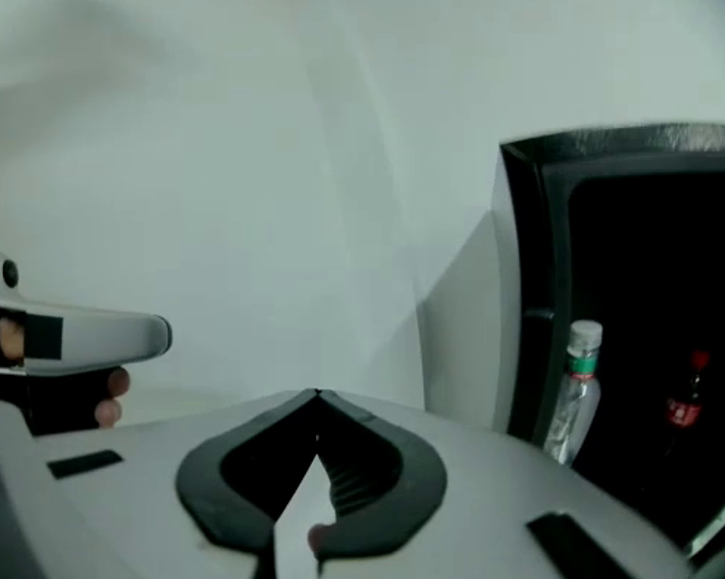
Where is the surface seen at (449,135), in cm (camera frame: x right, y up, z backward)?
(19.6, 32.3, -41.4)

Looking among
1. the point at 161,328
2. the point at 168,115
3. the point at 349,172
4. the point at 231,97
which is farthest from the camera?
the point at 349,172

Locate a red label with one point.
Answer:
[683, 415]

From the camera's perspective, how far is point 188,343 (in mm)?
243

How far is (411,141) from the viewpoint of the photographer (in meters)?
0.451

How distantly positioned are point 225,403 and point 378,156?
0.557 meters

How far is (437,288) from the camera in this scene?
0.529 meters

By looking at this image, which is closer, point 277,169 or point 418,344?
point 277,169

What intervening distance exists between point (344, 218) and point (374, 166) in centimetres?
13.7

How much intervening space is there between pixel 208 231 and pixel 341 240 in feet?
1.035

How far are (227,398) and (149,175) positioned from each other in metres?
0.353

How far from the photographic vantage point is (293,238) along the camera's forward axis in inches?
16.21

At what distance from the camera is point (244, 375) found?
315 millimetres

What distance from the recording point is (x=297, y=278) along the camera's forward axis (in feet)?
1.371

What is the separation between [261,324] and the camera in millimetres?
346

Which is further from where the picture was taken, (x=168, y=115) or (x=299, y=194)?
(x=299, y=194)

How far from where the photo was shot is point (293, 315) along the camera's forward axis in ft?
1.328

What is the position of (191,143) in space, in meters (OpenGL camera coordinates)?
(-0.255, 0.231, -0.241)
